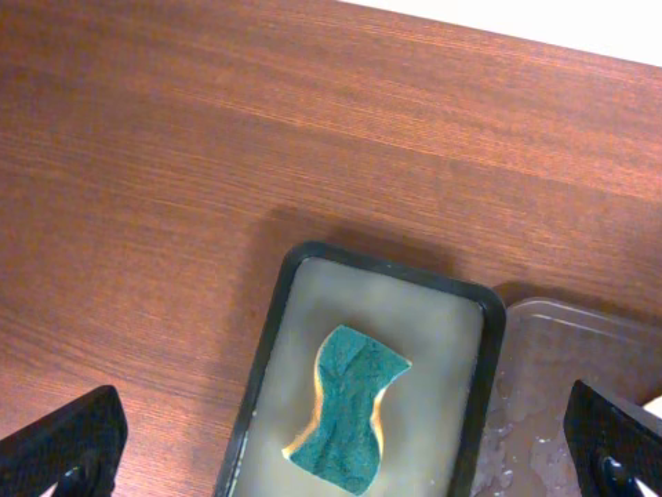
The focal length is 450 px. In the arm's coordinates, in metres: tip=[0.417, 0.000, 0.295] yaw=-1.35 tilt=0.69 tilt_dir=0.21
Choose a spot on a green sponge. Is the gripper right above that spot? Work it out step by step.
Green sponge: pixel (337, 449)
Going straight down, the gripper lands at: (343, 369)
Gap right in the picture ~ -0.004 m
Gap up in the picture ~ -0.061 m
Picture right, in the arm's axes = (cos(yaw), sin(yaw)) = (cos(-1.35), sin(-1.35)) = (0.219, -0.976)
Picture up, in the arm's axes = (-sin(yaw), cos(yaw)) = (0.976, 0.219)
Move = gap right * picture right + gap up * picture up = -0.004 * (0.219, -0.976) + (-0.061) * (0.976, 0.219) = (-0.060, -0.009) m
Target = tip + move = (0.417, 0.000) + (-0.060, -0.009) = (0.357, -0.009) m
Length of the move = sqrt((-0.060)**2 + (-0.009)**2) = 0.061 m
Lined up (within 0.02 m)? 0.061 >= 0.02, so no
